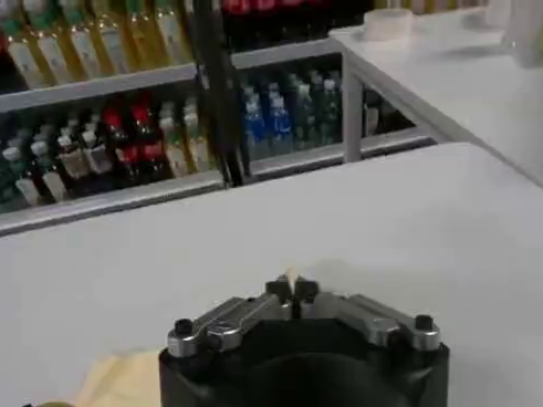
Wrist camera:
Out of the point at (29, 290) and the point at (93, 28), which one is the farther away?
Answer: The point at (93, 28).
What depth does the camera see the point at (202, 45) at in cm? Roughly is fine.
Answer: 88 cm.
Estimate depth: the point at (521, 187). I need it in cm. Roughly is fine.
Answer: 31 cm.
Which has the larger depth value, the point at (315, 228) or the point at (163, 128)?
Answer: The point at (163, 128).
